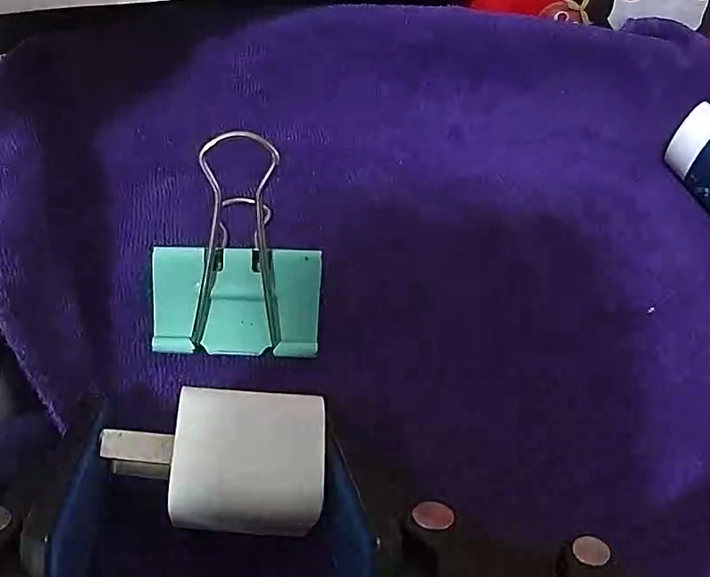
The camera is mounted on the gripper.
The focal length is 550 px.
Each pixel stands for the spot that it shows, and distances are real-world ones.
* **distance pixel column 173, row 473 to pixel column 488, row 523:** 7.6 cm.
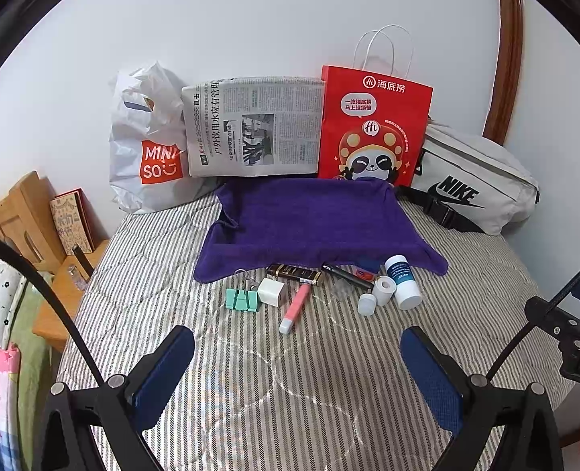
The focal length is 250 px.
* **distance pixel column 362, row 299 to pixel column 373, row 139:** 33.5 cm.
